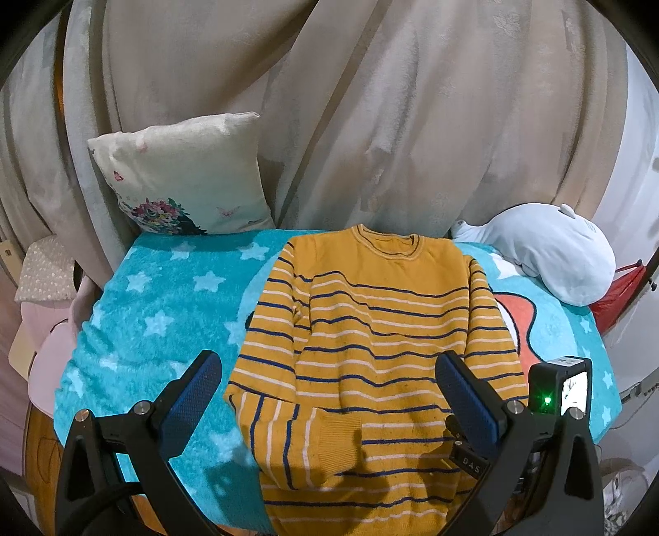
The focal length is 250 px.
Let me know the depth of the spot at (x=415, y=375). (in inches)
11.4 in
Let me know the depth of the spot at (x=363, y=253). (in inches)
18.2 in
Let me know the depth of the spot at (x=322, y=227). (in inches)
22.4 in
